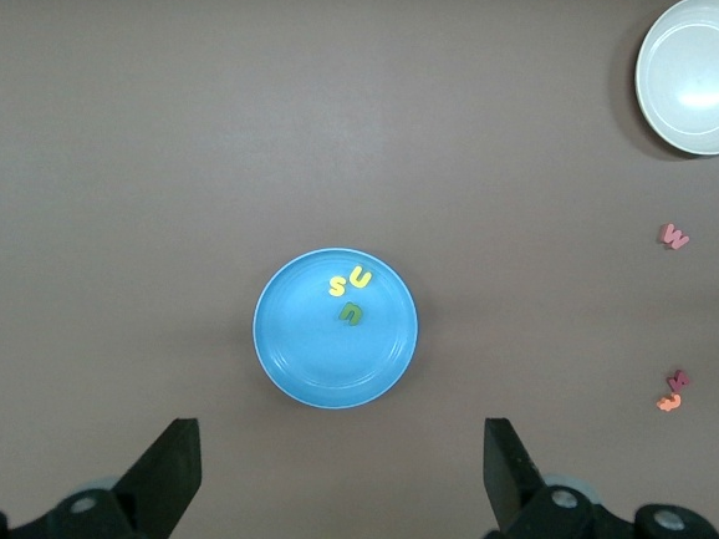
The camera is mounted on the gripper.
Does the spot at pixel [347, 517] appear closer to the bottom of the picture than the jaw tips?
yes
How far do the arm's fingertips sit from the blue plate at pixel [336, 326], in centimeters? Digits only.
43.9
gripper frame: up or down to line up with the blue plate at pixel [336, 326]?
down
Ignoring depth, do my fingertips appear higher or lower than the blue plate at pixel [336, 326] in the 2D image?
lower
